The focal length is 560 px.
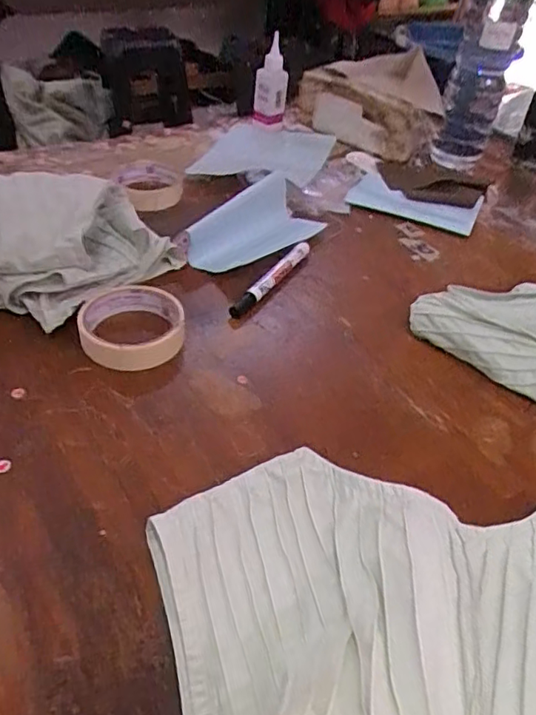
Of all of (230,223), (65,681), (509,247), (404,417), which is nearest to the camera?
(65,681)

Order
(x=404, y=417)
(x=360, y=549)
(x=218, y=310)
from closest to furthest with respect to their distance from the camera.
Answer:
(x=360, y=549)
(x=404, y=417)
(x=218, y=310)

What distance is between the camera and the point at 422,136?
2.600ft

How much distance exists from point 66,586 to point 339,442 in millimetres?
211

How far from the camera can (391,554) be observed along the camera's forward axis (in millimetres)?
316

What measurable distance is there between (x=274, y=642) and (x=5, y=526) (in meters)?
0.185

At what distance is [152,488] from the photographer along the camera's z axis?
38.8cm

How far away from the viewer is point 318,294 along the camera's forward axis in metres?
0.561

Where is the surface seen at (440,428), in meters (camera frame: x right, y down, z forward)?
(0.139, 0.057, 0.451)

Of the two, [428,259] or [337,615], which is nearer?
[337,615]

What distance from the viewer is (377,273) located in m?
0.603

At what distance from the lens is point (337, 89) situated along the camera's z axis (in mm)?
811

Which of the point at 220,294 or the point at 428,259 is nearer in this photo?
the point at 220,294

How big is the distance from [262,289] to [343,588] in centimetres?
31.3

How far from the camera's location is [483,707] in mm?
277

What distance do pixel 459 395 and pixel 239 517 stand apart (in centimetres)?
22.8

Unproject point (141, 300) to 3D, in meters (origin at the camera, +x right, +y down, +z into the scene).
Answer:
(-0.115, -0.052, 0.515)

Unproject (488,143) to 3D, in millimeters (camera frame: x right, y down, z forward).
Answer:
(311, -301, 793)

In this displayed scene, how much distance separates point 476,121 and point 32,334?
63.6 cm

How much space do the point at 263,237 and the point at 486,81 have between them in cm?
37.8

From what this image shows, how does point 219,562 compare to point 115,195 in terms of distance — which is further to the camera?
point 115,195

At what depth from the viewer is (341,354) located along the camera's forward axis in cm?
50.6

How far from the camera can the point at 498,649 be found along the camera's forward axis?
312 mm
